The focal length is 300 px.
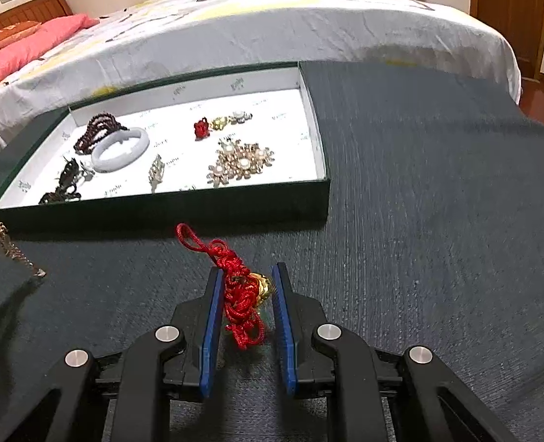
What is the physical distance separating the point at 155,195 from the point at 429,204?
189mm

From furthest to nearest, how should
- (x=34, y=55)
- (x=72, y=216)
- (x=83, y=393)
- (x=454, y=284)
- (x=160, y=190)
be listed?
(x=34, y=55) → (x=160, y=190) → (x=72, y=216) → (x=454, y=284) → (x=83, y=393)

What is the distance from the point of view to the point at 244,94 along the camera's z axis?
0.335 metres

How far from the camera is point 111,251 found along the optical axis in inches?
7.80

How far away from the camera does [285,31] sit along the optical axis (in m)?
0.425

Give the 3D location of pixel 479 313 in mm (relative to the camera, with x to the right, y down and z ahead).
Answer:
(121, 55, 139)

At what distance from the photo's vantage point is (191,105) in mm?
335

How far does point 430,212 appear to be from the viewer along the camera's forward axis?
193 mm

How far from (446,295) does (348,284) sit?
6.1 cm

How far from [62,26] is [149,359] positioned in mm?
1736

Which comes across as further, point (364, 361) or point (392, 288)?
point (392, 288)

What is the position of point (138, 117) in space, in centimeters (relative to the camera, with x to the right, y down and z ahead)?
(-16.7, -12.9, 33.5)

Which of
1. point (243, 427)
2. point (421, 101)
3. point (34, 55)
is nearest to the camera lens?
point (243, 427)

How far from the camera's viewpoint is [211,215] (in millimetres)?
194

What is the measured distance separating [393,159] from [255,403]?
206 mm

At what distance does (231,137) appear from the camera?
27.5 centimetres

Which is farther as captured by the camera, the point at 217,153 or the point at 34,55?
the point at 34,55

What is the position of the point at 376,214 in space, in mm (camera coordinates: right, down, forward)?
(72, -4, 198)

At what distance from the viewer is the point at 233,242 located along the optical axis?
7.68 inches

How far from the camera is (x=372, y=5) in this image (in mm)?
405

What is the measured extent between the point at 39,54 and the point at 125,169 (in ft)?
4.227

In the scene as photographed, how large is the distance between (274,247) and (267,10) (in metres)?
0.428

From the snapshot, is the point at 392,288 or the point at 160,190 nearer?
the point at 392,288
